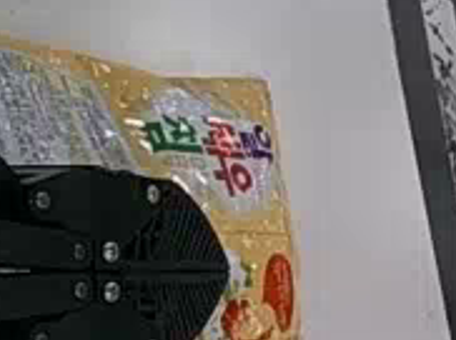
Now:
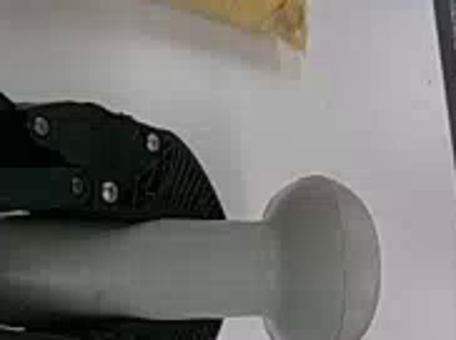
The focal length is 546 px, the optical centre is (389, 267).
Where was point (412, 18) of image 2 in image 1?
[407, 254]
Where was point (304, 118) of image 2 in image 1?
out of view
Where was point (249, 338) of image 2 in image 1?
out of view
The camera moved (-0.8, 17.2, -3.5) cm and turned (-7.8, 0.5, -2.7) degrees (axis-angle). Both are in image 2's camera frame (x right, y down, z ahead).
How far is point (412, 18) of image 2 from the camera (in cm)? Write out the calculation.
Match in image 1: (407, 254)
Lens distortion: small
With the camera's turn undone = (407, 254) rotated by (7.8, -0.5, 2.7) degrees = (405, 180)
Disparity in y = 180 − 18 = 162 px
Pixels from centre = 180 − 267 = -87 px
Depth = (focal length × move down − pixels from centre × move ahead) / disparity = (546 × 17.2 − (-87) × (-3.5)) / 162 = (9391.2 − 304.5) / 162 = 9086.7 / 162 = 56.1 cm
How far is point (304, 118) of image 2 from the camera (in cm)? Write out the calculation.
Match in image 1: out of view, so can't triangulate
Estimated depth ≈ 40.8 cm
